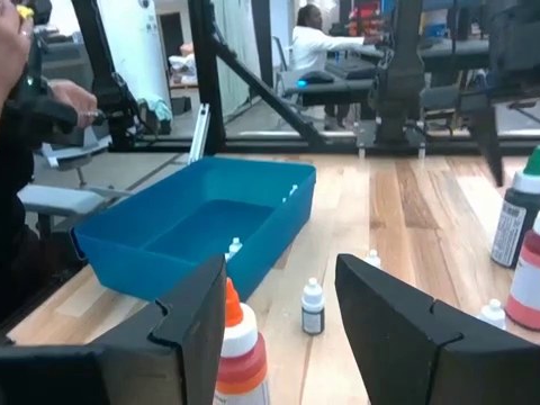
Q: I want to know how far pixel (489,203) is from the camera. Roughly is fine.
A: ~514 mm
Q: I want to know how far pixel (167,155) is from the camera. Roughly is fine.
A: ~820 mm
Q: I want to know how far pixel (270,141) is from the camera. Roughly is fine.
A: ~777 mm
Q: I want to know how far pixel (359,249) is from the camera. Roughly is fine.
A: ~428 mm
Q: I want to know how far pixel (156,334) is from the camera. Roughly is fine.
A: ~60 mm
